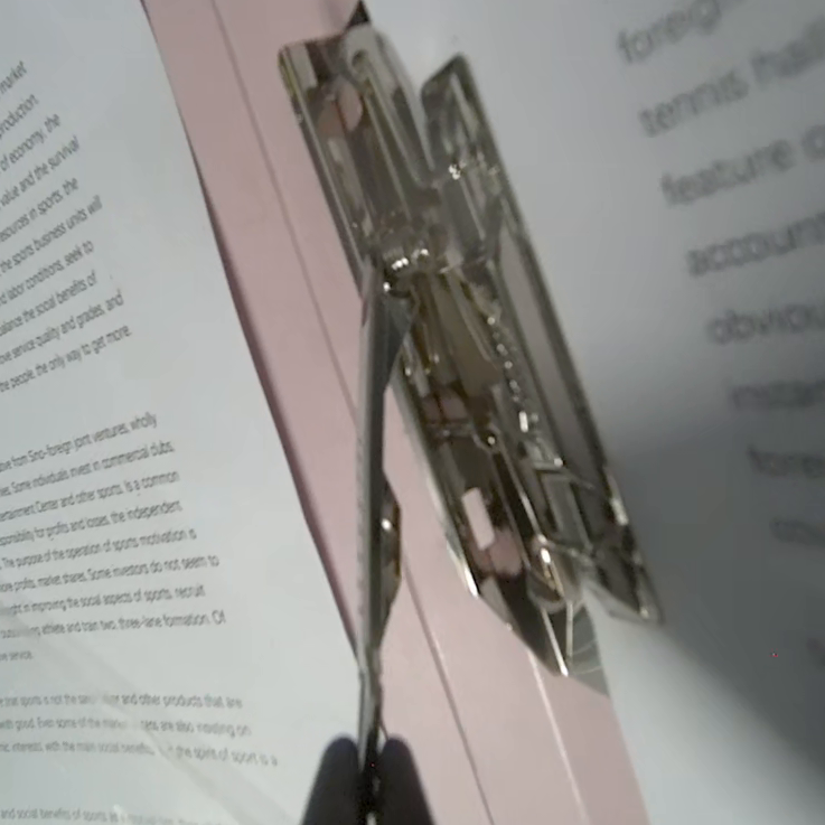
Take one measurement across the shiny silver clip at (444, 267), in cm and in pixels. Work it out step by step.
Real size ≈ 9.7 cm
Endpoints: (357, 22), (592, 684)
Apparent size = √((592 - 357)² + (684 - 22)²) = 702 px
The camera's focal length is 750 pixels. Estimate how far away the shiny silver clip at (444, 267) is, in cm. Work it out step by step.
Distance = focal length × real size / apparent size = 750 × 9.7 / 702 = 10.4 cm
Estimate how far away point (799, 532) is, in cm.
8.2
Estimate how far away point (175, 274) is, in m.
0.155
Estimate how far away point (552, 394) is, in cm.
10.2
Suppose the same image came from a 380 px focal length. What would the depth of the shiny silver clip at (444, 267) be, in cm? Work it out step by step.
Distance = focal length × real size / apparent size = 380 × 9.7 / 702 = 5.3 cm
